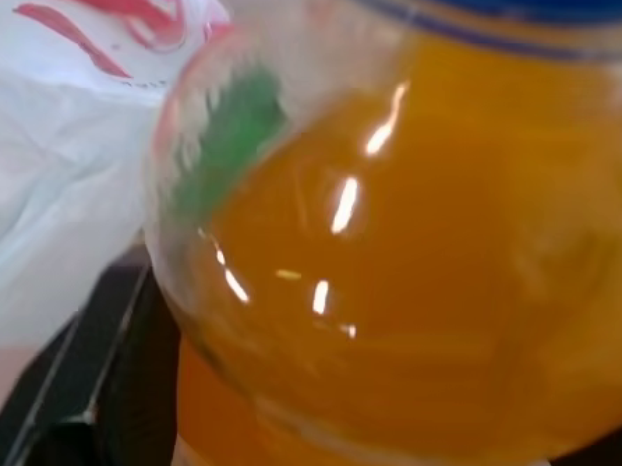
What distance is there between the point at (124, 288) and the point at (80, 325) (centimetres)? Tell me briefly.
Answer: Just about 0.7 cm.
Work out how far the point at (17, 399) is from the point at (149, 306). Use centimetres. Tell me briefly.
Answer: roughly 1.7 cm
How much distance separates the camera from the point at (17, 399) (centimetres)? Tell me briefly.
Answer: Approximately 6.0 cm.
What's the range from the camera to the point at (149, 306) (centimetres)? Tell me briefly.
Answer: The point at (149, 306) sits about 6.8 cm away.
